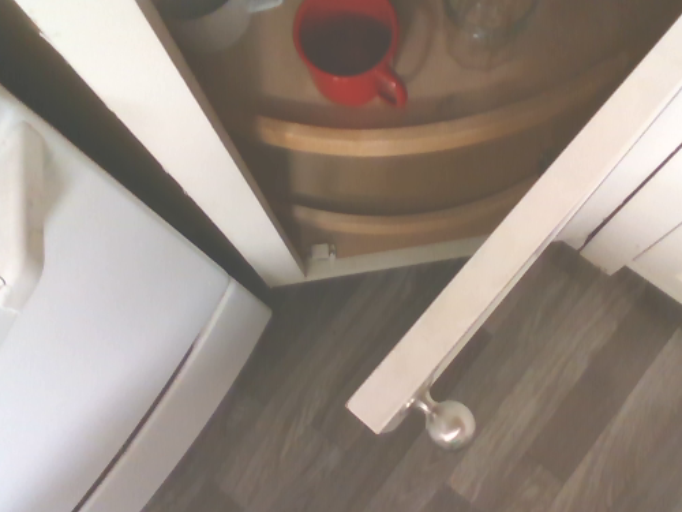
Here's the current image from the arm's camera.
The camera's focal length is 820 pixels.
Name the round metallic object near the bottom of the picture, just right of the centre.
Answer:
It is a silver-coloured door knob.
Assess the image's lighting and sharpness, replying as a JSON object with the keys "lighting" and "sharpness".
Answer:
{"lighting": "bright on the white surfaces, dimmer inside the cupboard", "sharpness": "slightly soft"}
How far back is the point at (x=242, y=456) relative to the point at (x=38, y=419), as seen by the camera, in centimetres?
Answer:
49.5
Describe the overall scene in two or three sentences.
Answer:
The camera looks down at an open cupboard with cups and glassware on a wooden shelf with a curved edge. A pale cupboard door with a round metal knob stands open on the right, and part of a white appliance is visible on the left. The floor has a grey-brown wood-plank look.
Distance of the point at (x=424, y=403) from the lens, in centimetres?
Answer:
39.1
